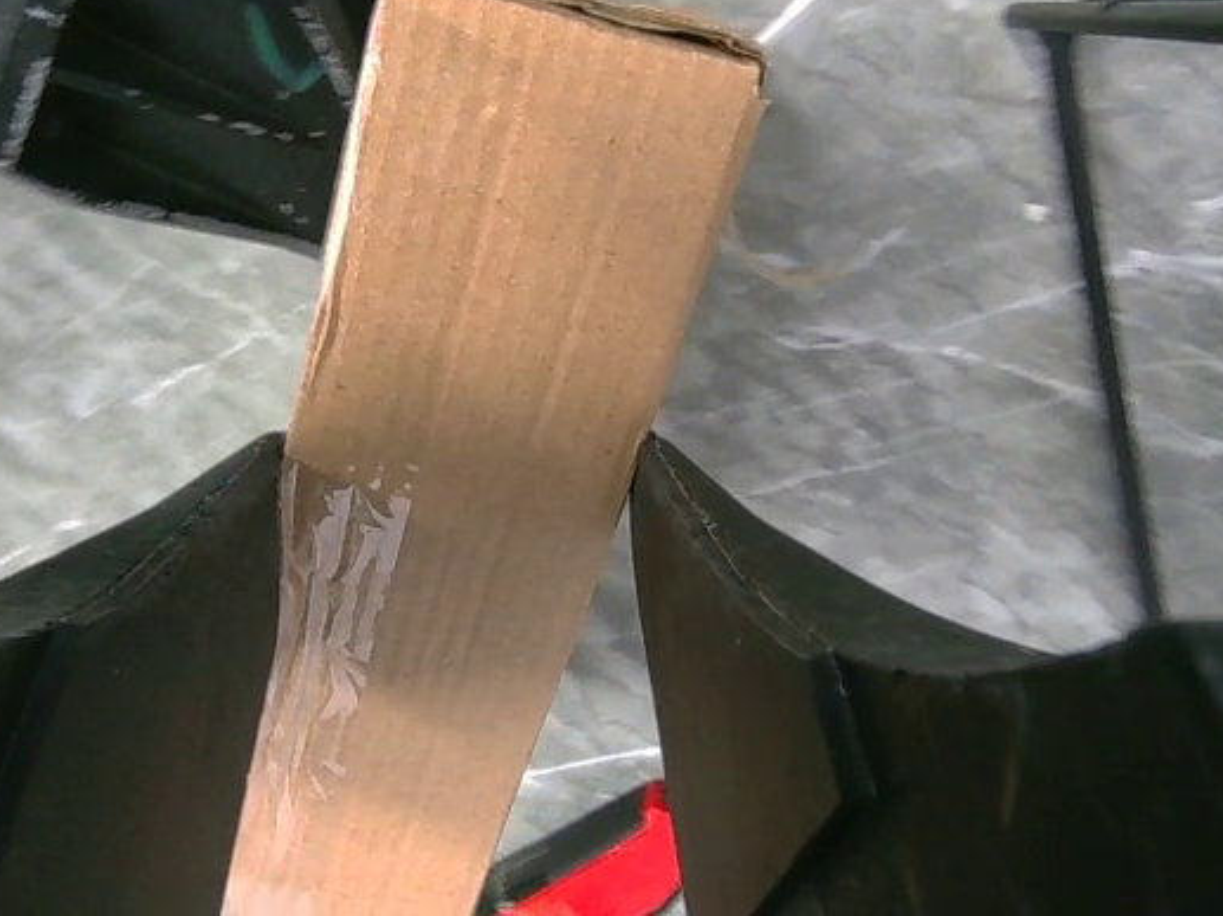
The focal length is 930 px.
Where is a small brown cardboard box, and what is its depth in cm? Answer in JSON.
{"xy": [547, 147], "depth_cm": 11.7}
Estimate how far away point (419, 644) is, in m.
0.139
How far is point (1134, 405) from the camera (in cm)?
21.2
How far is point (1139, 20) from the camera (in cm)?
13.4
